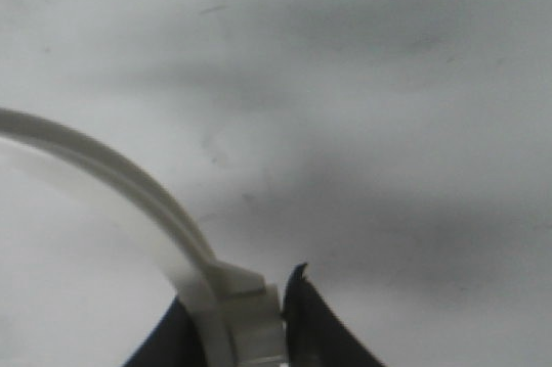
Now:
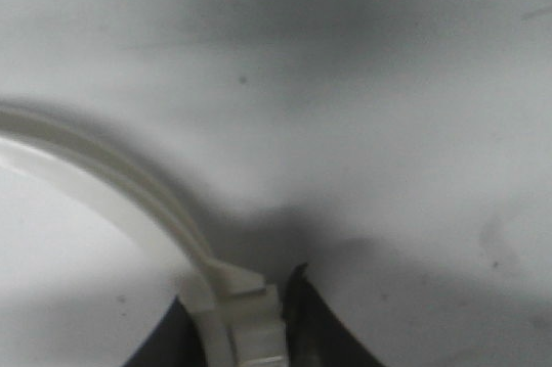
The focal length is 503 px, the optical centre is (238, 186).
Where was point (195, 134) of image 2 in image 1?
[26, 84]
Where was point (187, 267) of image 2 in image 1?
moved
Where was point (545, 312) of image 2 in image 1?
[247, 191]
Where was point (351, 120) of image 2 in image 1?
[117, 74]
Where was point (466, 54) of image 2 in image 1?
[177, 35]
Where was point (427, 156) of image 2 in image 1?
[164, 96]
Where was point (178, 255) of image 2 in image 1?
moved
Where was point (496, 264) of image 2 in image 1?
[213, 161]
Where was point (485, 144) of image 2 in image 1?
[196, 88]
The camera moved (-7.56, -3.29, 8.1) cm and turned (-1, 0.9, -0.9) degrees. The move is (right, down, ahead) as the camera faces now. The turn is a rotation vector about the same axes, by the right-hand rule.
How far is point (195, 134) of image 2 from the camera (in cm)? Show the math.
Match in image 1: (26, 84)
Lens distortion: small
Corrected for the turn = (26, 84) rotated by (1, -0.9, 0.9) degrees = (18, 71)
Disparity in x = 18 − 195 = -177 px
Pixels from centre = 18 − 238 = -220 px
Depth = (focal length × move right − pixels from centre × move ahead) ÷ disparity = (503 × (-7.56) − (-220) × 8.1) ÷ (-177) = (-3802.68 − (-1782)) ÷ (-177) = -2020.68 ÷ (-177) = 11.4 cm
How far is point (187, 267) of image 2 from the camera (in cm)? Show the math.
Match in image 1: it moved, so can't triangulate
Depth by eye ≈ 10.2 cm
